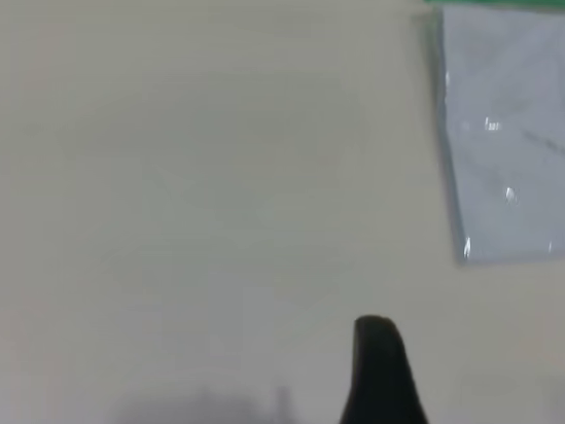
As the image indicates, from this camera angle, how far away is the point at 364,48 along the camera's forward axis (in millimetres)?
556

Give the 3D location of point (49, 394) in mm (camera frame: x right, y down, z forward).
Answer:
(-168, 132, 460)

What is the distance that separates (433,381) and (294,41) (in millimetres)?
306

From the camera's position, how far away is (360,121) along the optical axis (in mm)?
536

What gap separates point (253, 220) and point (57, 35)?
0.774 ft

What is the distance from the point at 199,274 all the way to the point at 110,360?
0.296ft

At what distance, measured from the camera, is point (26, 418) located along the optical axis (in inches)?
17.88

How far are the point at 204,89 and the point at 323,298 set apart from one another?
0.205 metres

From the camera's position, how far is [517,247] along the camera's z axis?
20.08 inches

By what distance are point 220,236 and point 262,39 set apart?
18.2 centimetres

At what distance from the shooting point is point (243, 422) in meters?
0.461

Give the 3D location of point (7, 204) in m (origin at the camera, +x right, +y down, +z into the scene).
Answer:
(-0.216, -0.006, 0.500)

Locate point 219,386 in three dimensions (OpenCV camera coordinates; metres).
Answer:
(-0.046, 0.129, 0.467)

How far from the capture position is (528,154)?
0.530m

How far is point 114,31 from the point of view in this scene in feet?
1.801

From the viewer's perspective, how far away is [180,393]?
1.524ft

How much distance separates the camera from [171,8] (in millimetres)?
558

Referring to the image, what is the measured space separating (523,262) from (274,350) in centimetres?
21.1
